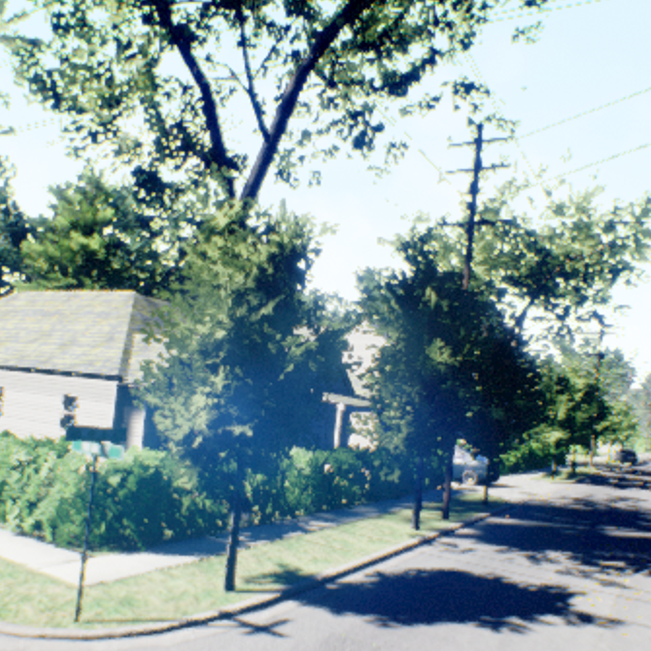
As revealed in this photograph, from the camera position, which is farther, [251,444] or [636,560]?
[636,560]

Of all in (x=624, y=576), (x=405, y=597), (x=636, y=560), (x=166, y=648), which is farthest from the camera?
(x=636, y=560)

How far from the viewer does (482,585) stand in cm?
1175

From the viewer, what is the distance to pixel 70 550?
35.0 feet

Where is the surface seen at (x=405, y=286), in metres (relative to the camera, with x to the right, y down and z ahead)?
(2.04, -0.92, 16.53)

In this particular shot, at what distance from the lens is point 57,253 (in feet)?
209

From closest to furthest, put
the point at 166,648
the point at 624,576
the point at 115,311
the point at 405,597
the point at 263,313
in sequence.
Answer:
the point at 166,648
the point at 263,313
the point at 405,597
the point at 624,576
the point at 115,311

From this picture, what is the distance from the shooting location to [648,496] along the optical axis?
33.3 meters

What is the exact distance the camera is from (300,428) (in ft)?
33.9

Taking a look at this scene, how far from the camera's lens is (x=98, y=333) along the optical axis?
27715mm

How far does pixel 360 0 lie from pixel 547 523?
16800mm

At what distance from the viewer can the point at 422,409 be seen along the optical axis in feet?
50.0

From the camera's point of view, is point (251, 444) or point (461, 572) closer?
point (251, 444)

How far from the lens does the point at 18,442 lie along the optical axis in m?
12.1

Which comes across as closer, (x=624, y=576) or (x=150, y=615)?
(x=150, y=615)

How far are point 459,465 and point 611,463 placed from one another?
41663 mm

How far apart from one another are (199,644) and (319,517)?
9244mm

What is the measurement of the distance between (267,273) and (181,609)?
4.94m

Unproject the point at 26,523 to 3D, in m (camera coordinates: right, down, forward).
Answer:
(-5.58, 3.73, 11.06)

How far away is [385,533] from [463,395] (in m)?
3.96

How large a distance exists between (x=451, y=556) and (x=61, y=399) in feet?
59.2

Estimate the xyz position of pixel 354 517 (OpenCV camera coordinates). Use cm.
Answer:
(78, 546, 1705)

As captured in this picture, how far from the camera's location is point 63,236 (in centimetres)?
6417
